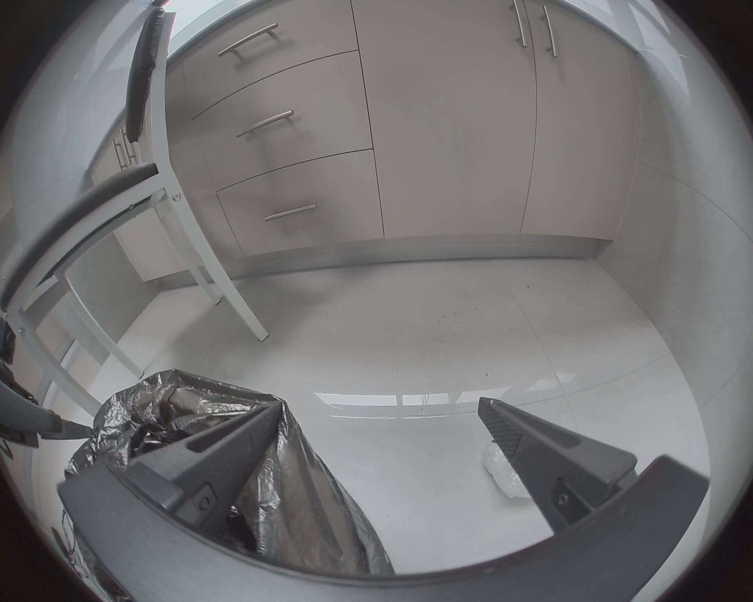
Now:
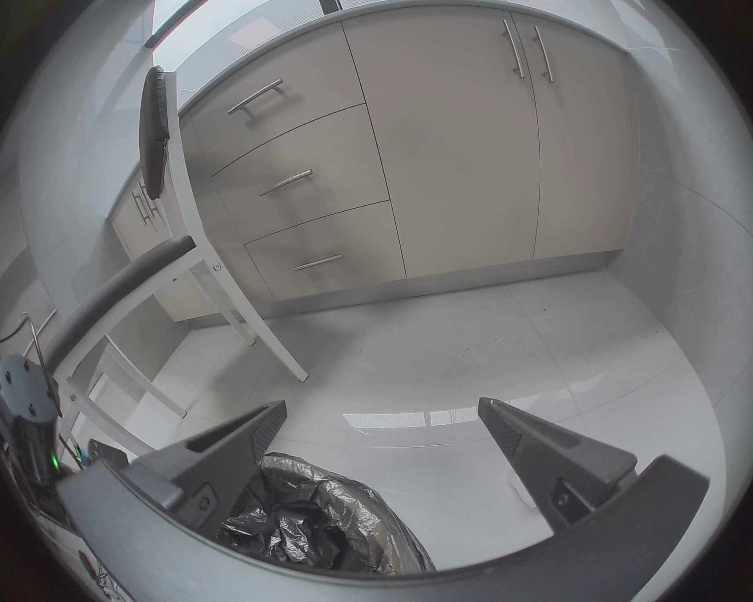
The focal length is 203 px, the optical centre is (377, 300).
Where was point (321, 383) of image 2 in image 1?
[281, 343]
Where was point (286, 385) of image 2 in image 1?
[245, 345]
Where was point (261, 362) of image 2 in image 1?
[223, 321]
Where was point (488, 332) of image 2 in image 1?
[467, 302]
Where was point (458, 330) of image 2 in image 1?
[435, 297]
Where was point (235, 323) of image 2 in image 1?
[203, 283]
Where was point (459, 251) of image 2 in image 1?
[442, 212]
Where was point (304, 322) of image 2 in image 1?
[273, 283]
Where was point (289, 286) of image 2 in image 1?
[259, 240]
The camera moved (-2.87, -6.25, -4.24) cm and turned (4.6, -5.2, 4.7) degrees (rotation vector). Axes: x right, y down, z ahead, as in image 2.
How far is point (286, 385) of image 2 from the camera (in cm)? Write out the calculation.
In image 1: (245, 345)
Lens distortion: too large to triangulate
Estimated depth ≈ 51.1 cm
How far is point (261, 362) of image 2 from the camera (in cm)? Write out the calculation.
In image 1: (223, 321)
Lens distortion: too large to triangulate
Estimated depth ≈ 60.6 cm
